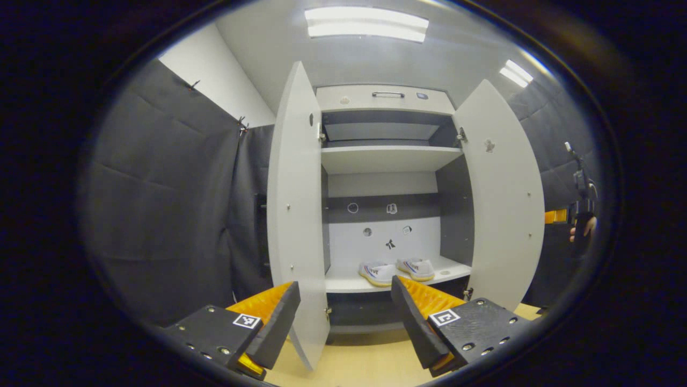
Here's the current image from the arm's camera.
[request] Tell me which of the spot at 228,246 and the tall white-and-grey shoe cabinet at 387,158 sits nearer to the lens.
[reply] The tall white-and-grey shoe cabinet at 387,158
[request] Tell me which of the spot at 266,155 and the spot at 410,246 sits nearer to the lens.
[reply] The spot at 410,246
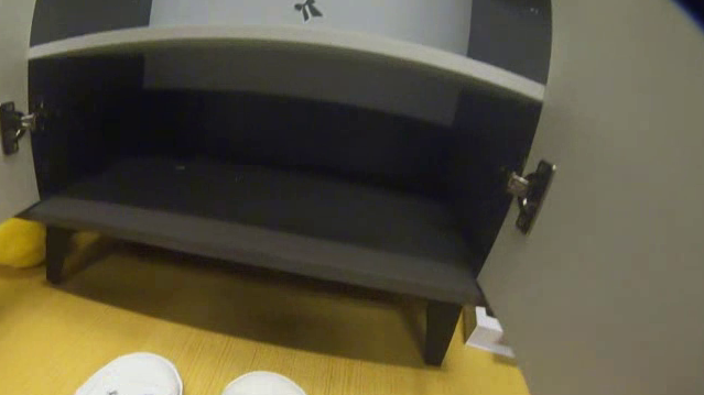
[request] Tell me which of the spot at 519,155 and the spot at 80,113 sits nearer to the lens.
[reply] The spot at 519,155
[request] Tell me which of the spot at 83,198 and the spot at 381,58 sits nearer to the lens.
[reply] The spot at 381,58
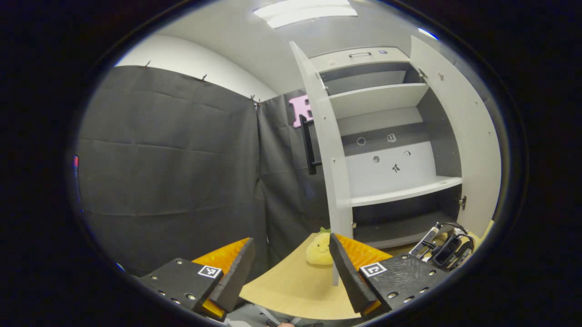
[request] Tell me which of the spot at 382,170 and the spot at 311,180 sits nearer to the lens.
[reply] The spot at 382,170
[request] Tell me which of the spot at 405,128 and the spot at 188,131 sits nearer to the lens.
[reply] The spot at 405,128
